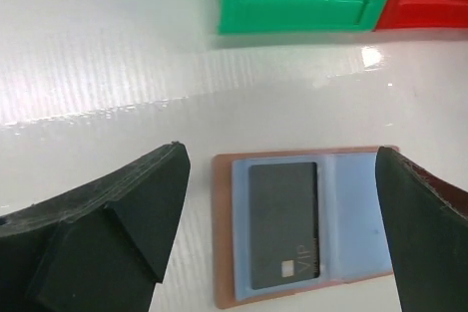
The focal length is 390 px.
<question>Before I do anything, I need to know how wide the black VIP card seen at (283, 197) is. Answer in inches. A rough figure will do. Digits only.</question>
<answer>2</answer>
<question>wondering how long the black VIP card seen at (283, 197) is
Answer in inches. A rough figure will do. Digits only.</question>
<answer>3</answer>
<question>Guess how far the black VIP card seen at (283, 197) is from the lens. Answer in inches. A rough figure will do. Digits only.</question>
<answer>11</answer>
